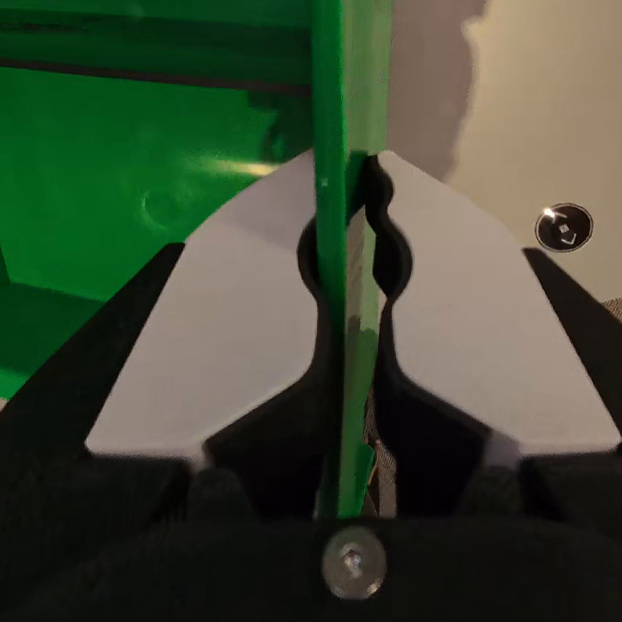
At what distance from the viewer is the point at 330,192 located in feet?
0.305

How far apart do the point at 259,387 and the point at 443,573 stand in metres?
0.031

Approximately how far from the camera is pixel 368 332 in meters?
0.168

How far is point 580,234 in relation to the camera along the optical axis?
32.5cm

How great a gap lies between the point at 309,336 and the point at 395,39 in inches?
9.77

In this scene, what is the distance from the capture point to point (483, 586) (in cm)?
5.4

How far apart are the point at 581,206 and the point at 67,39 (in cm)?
29.0

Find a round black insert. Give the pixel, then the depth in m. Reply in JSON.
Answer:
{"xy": [562, 226], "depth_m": 0.324}

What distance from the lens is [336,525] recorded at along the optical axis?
59mm

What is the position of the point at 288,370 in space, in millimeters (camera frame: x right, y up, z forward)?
(-2, -7, 77)

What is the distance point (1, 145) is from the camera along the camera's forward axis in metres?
0.224

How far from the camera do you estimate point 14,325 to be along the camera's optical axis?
247 millimetres

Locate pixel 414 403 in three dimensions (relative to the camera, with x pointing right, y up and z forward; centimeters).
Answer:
(1.4, -1.1, 7.3)

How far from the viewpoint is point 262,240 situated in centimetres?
9.8
